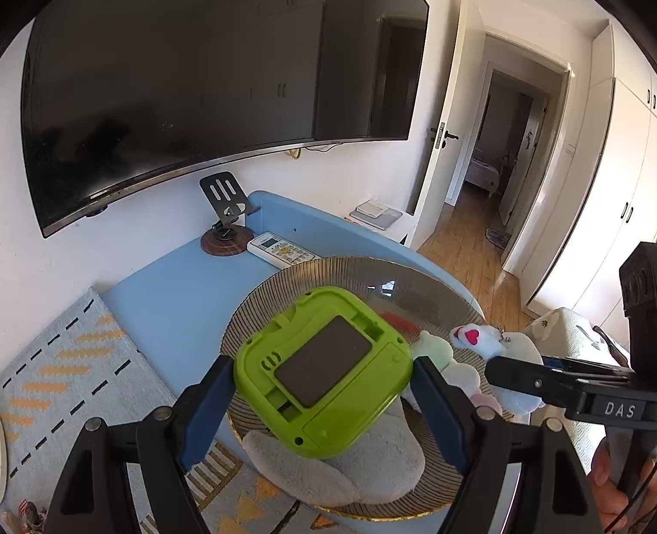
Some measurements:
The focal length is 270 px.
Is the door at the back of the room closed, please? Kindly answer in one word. No
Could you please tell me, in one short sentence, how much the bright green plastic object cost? The photo can't show how much it cost.
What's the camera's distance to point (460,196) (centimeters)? ~346.6 centimetres
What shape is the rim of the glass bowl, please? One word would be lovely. Round
